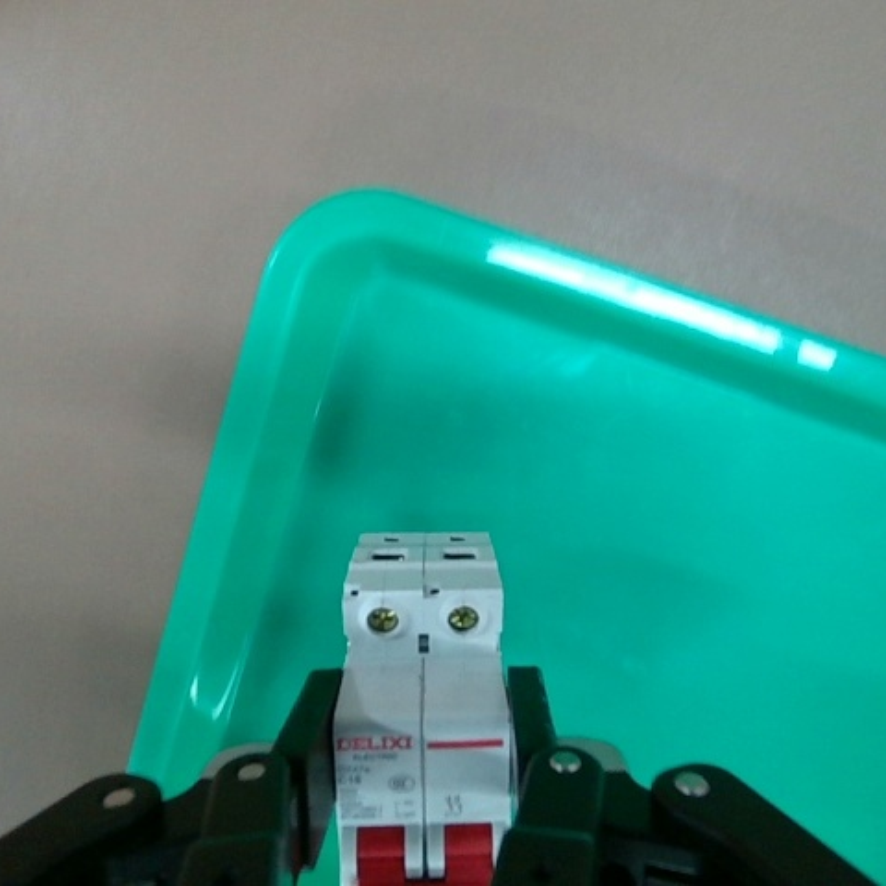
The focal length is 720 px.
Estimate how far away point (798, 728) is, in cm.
26.8
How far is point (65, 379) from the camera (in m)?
0.273
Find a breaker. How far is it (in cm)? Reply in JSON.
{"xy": [423, 718], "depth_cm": 14.1}
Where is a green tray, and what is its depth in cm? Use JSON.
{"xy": [776, 539], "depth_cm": 25.8}
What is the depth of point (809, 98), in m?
0.237
